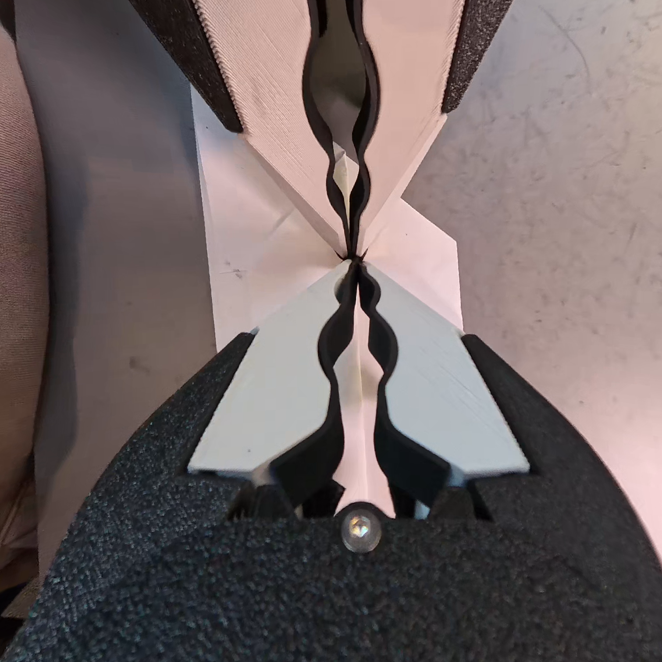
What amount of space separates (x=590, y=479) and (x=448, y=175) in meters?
0.124

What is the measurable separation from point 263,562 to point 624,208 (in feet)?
0.578

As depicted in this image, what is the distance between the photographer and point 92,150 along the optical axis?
0.529 ft

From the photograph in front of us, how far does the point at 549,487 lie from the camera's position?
60 mm

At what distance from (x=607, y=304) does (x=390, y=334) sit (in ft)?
0.362

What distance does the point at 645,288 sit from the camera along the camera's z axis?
0.448 feet

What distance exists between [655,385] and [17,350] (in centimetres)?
27.2

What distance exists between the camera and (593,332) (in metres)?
0.142

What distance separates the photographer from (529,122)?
0.442 feet

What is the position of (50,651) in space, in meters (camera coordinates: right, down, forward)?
(-0.034, 0.039, 0.050)

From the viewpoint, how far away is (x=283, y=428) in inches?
2.92

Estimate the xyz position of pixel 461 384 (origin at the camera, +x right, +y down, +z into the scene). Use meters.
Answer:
(0.031, 0.012, 0.080)

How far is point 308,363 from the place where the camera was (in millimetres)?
88

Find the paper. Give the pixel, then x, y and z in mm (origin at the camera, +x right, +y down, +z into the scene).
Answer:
[249,247], at (-35, -38, 157)

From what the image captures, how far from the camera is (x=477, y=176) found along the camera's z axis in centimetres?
14.0

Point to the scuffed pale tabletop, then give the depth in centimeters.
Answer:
[623,202], 13.3 centimeters
